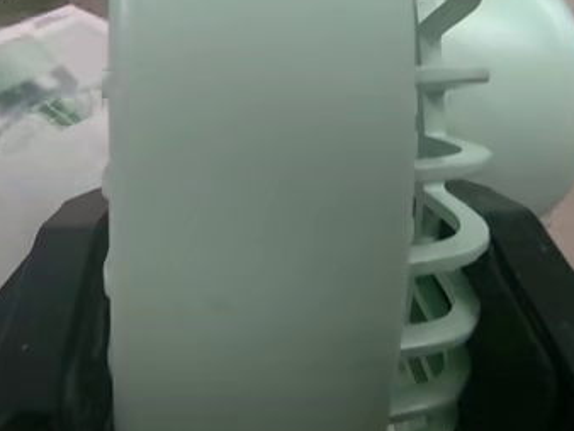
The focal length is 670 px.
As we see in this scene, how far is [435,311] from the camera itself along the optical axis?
0.073 m

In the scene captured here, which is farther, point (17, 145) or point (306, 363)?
point (17, 145)

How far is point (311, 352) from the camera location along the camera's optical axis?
61 mm

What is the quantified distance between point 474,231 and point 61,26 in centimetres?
32.5

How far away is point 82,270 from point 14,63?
285mm

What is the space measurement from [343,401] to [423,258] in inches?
0.63

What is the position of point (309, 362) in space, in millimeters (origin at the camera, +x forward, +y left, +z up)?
(61, -2, -13)

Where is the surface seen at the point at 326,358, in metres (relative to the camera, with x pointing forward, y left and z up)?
(0.061, -0.003, -0.013)

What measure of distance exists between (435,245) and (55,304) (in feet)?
0.126

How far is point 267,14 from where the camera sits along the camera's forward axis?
57mm

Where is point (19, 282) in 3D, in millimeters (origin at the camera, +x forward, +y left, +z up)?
(67, 27, -7)

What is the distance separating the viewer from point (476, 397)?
2.92 inches

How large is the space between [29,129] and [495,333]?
250mm

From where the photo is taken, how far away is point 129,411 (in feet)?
0.201

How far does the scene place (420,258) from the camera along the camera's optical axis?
6.8 cm

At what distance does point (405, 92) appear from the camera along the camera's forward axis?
0.195 feet

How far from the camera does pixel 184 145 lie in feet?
0.187

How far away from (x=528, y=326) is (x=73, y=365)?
4.3 centimetres

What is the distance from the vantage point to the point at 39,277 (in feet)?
0.221

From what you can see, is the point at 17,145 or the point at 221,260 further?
the point at 17,145

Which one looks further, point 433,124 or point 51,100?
point 51,100
